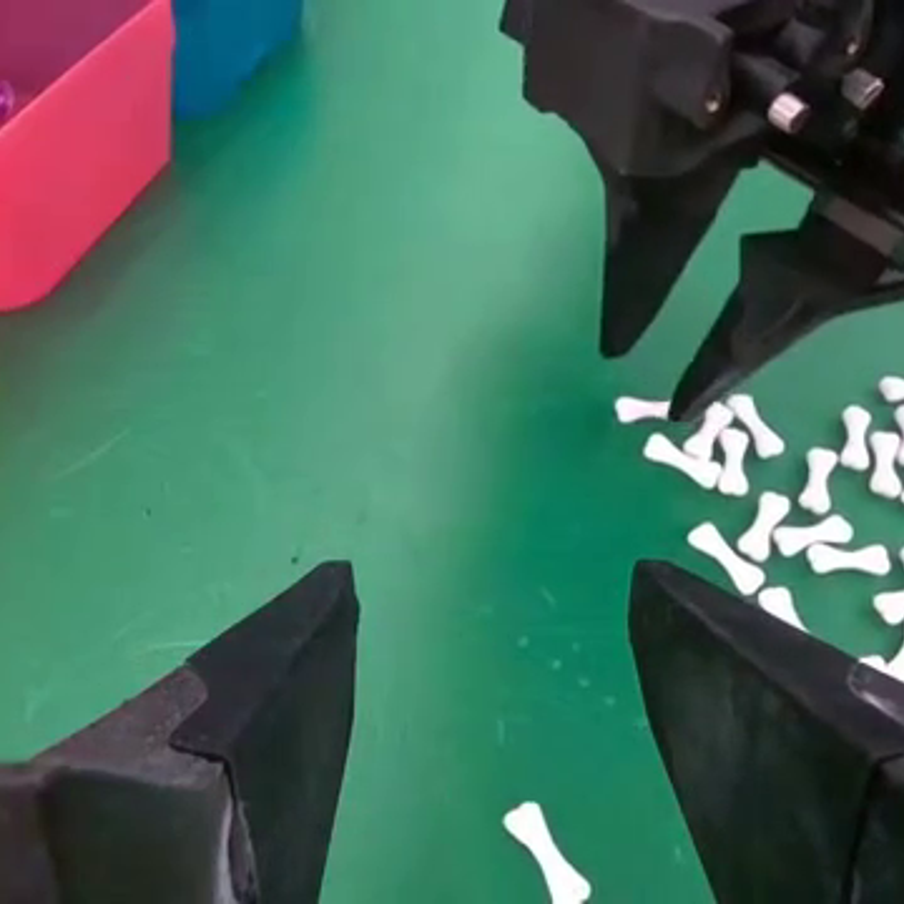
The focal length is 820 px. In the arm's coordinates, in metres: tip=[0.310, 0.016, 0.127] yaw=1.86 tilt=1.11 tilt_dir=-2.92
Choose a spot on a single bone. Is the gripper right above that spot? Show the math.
Single bone: at (543, 857)
Spot straight below the gripper: (399, 865)
Offset right in the picture: about 0.035 m
Offset up in the picture: about 0.002 m
Picture right, in the arm's axes = (cos(yaw), sin(yaw)) = (cos(1.86), sin(1.86)) = (-0.285, 0.958)
Picture up, in the arm's axes = (-sin(yaw), cos(yaw)) = (-0.958, -0.285)
Move = offset right * picture right + offset up * picture up = 0.035 * (-0.285, 0.958) + 0.002 * (-0.958, -0.285) = (-0.012, 0.033) m
New position = tip + move = (0.310, 0.016) + (-0.012, 0.033) = (0.298, 0.049) m
Length of the move = sqrt((-0.012)^2 + 0.033^2) = 0.035 m
Lined up (within 0.02 m)? 0.035 >= 0.02, so no
